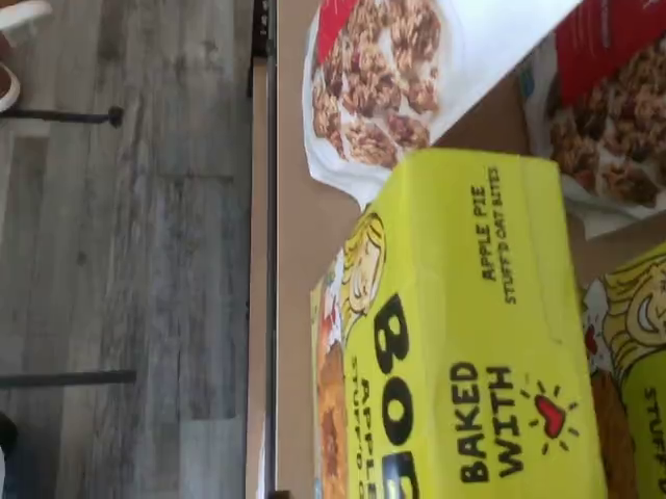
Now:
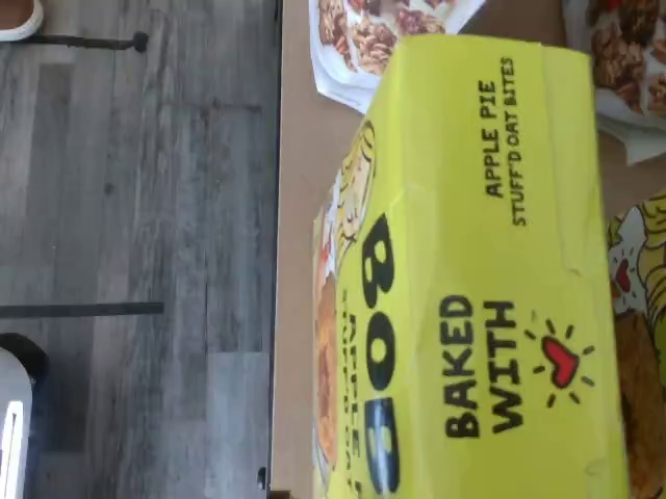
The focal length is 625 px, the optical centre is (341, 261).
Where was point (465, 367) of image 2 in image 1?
[474, 423]
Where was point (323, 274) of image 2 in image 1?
[326, 343]
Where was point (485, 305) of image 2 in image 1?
[487, 370]
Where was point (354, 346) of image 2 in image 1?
[367, 408]
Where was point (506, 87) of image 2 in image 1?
[493, 191]
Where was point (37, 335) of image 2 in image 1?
[6, 405]
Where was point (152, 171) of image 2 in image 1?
[126, 239]
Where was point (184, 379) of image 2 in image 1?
[156, 449]
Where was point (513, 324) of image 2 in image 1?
[511, 386]
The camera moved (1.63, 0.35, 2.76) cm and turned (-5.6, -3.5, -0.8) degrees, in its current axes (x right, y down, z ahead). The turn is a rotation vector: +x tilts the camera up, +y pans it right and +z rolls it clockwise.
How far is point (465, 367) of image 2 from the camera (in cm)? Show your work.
In image 1: (474, 423)
Lens distortion: small
Without the rotation = (474, 423) rotated by (5.6, 3.5, 0.8) degrees = (509, 363)
Disparity in x = 509 - 465 = 44 px
Pixels from centre = 509 - 341 = 168 px
Depth = (focal length * move right - pixels from centre * move ahead) / disparity = (625 * 1.63 - 168 * 2.76) / 44 = (1018.75 - 463.68) / 44 = 555.07 / 44 = 12.6 cm
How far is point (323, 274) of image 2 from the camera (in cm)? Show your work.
In image 1: (326, 343)
Lens distortion: small
Without the rotation = (326, 343) rotated by (5.6, 3.5, 0.8) degrees = (363, 282)
Disparity in x = 363 - 323 = 40 px
Pixels from centre = 363 - 341 = 22 px
Depth = (focal length * move right - pixels from centre * move ahead) / disparity = (625 * 1.63 - 22 * 2.76) / 40 = (1018.75 - 60.72) / 40 = 958.03 / 40 = 24.0 cm
